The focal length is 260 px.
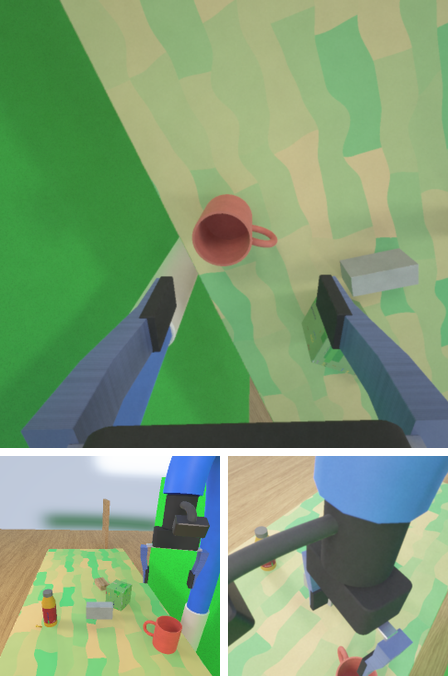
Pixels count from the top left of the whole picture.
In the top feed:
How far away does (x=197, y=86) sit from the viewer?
34.4 cm

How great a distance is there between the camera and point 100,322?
1.776ft

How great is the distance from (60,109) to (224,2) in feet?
1.654

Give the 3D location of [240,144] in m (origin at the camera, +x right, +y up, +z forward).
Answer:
(0.026, 0.110, 0.363)

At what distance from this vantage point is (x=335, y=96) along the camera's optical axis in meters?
0.328

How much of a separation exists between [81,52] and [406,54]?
0.878 metres

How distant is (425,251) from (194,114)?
1.341 ft

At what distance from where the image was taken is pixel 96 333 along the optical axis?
52.5cm

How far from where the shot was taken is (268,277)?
43.2 cm

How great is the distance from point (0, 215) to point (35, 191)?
0.279ft

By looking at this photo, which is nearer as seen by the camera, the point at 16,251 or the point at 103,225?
the point at 16,251

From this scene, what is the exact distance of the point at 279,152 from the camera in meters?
0.361

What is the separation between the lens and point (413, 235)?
38.0 centimetres

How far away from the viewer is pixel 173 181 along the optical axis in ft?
1.286

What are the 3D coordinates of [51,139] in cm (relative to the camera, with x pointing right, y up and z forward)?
(-35.4, 17.8, 59.3)

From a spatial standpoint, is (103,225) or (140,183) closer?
(103,225)
